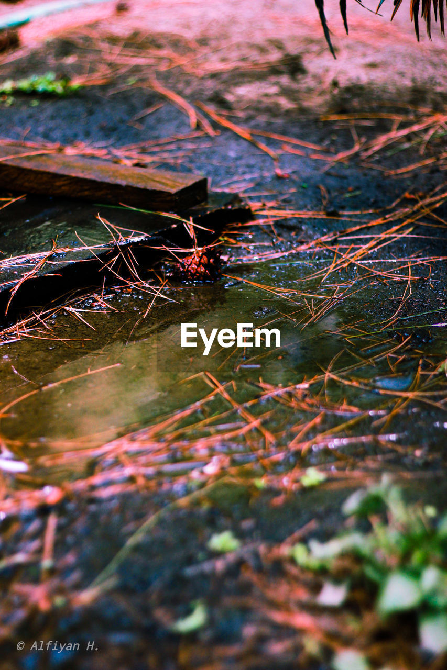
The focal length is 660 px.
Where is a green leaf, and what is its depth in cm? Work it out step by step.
Location: (399, 593)
Edge pixels: (378, 609), (417, 580)
Span in the image = √((417 − 378)² + (609 − 580)²) = 49 px
True span ≈ 3.5 cm
Distance = focal length × true span / span in the image = 660 × 3.5 / 49 = 47.1 cm
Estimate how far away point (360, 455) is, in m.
0.578
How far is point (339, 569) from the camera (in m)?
0.502
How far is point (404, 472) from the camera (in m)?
0.561
